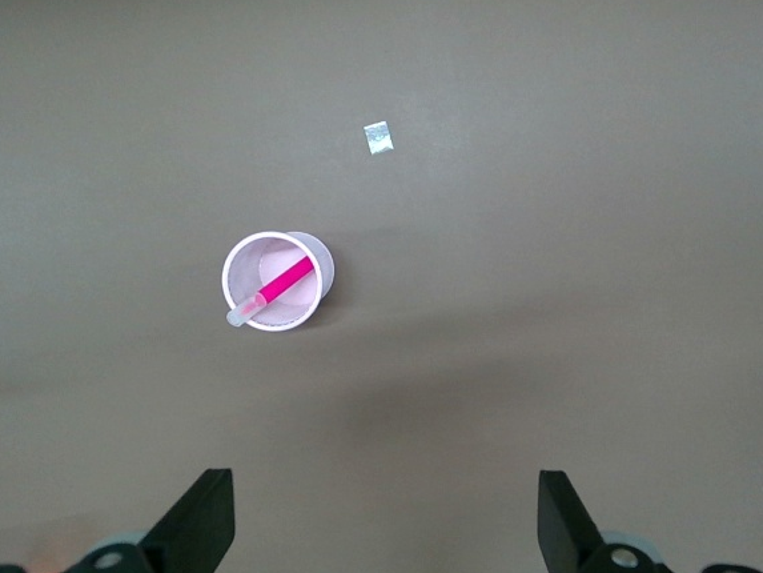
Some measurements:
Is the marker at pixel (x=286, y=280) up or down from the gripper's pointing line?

Up.

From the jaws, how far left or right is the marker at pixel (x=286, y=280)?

Left by 11.6 cm.

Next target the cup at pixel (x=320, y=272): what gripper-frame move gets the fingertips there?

Left by 8.2 cm; up by 4.8 cm; forward by 31.2 cm.

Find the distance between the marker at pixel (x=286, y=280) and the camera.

48.5 cm.

